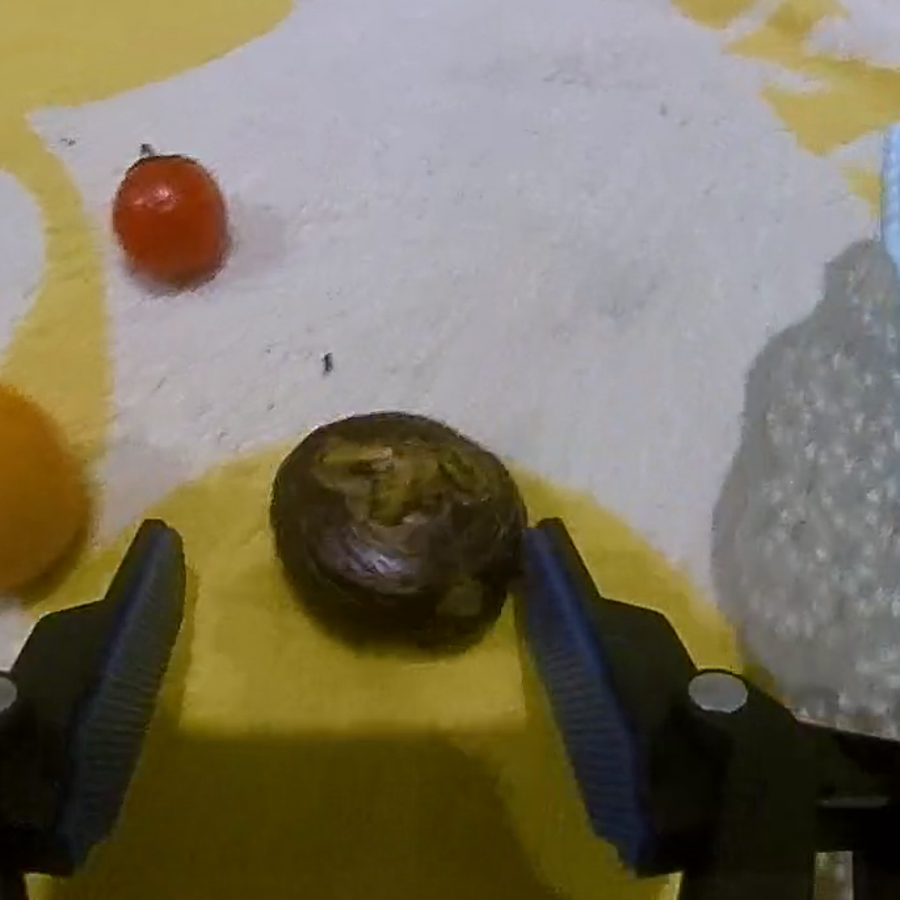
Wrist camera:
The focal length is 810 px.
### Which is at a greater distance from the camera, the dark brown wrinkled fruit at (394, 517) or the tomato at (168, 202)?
The tomato is deeper.

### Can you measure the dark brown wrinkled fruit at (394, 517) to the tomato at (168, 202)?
Around 9 cm.

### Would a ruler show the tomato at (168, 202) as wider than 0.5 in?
Yep.

